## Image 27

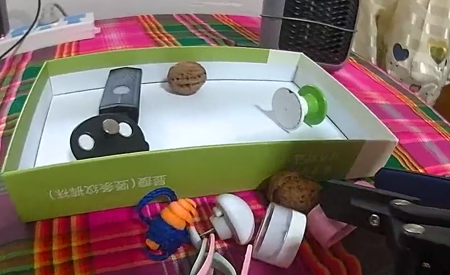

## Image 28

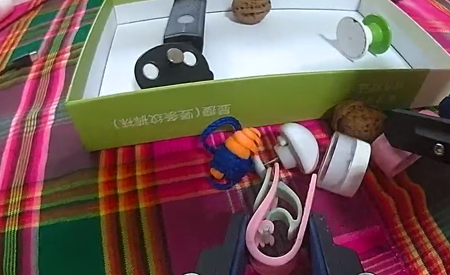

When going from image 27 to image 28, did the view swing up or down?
down
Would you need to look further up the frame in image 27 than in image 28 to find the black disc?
no
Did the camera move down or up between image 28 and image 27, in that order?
up
